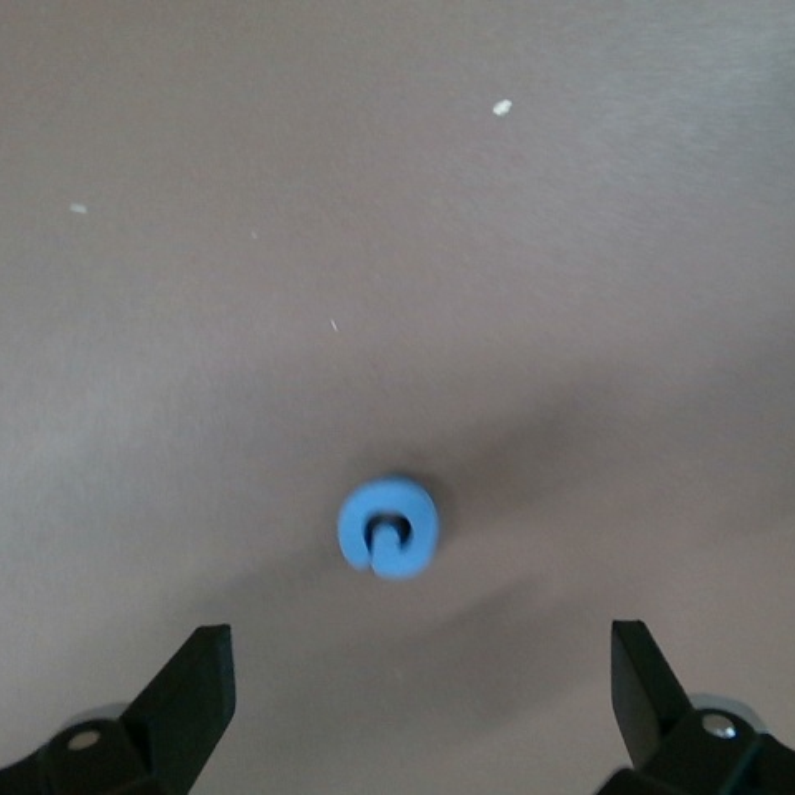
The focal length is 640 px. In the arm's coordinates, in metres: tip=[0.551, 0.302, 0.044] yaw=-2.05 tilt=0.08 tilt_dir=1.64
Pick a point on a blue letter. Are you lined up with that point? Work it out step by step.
Blue letter: at (386, 525)
Where the gripper would land: (440, 556)
Error right in the image ≈ -0.016 m
Error up in the image ≈ 0.014 m
Image right, in the arm's axes = (cos(yaw), sin(yaw)) = (cos(-2.05), sin(-2.05)) = (-0.461, -0.887)
Image up, in the arm's axes = (-sin(yaw), cos(yaw)) = (0.887, -0.461)
Move = error right · image right + error up · image up = -0.016 · (-0.461, -0.887) + 0.014 · (0.887, -0.461) = (0.020, 0.008) m
Target = tip + move = (0.551, 0.302) + (0.020, 0.008) = (0.571, 0.310) m
Length of the move = √(0.020² + 0.008²) = 0.022 m
Lined up (within 0.02 m)? 0.022 ≥ 0.02, so no
